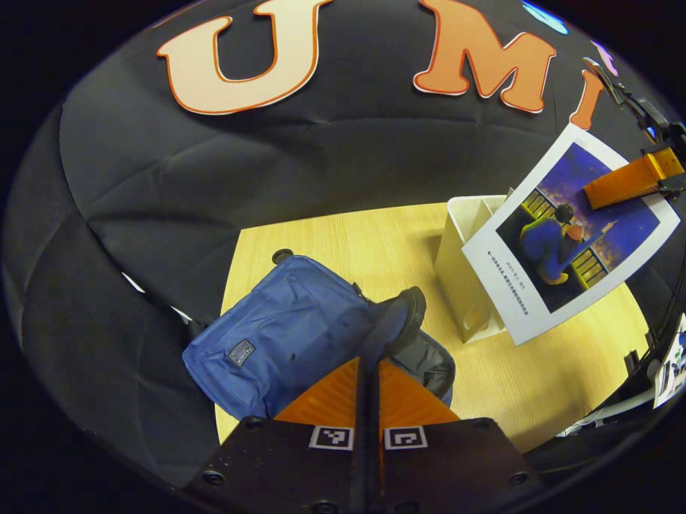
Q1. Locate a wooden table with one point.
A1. x=543, y=377

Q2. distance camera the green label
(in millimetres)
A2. green label not visible

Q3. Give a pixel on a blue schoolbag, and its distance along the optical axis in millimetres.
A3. x=278, y=340, 339 millimeters

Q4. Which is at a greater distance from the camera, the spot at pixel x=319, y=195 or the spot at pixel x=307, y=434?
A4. the spot at pixel x=319, y=195

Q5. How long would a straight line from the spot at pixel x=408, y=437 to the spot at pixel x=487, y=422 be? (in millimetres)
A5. 31 millimeters

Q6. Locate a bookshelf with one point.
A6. x=465, y=288

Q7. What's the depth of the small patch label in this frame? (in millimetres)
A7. 315 millimeters

